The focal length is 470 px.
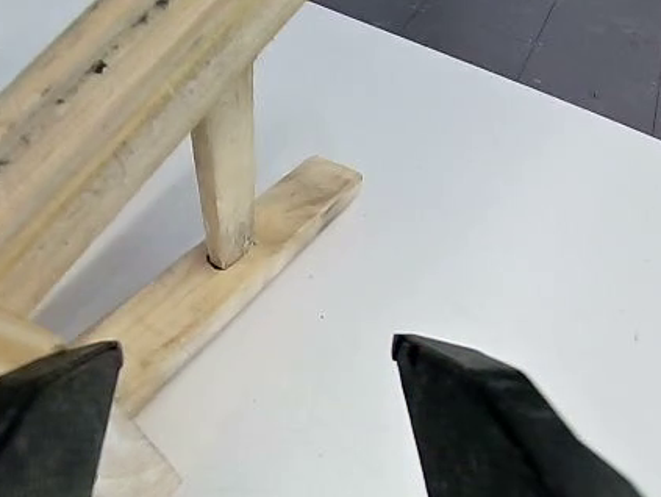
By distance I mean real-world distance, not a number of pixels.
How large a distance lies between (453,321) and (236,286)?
11.6 cm

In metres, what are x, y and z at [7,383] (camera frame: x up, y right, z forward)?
(-0.020, -0.049, 0.065)

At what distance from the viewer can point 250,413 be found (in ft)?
0.685

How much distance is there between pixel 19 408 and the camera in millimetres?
59

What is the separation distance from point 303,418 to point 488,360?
148 millimetres

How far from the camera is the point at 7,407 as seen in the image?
60mm

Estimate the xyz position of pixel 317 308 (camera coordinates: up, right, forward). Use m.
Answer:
(-0.032, -0.007, 0.248)

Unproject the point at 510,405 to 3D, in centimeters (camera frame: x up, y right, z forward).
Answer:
(-2.2, 2.5, 6.8)

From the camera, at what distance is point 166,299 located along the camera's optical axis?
0.227 meters

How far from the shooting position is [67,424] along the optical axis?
0.230 feet

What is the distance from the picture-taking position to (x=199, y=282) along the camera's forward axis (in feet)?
0.767

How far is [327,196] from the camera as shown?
280 millimetres

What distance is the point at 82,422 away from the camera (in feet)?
0.249

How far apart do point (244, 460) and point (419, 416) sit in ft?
0.432

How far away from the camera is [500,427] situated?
0.216 ft
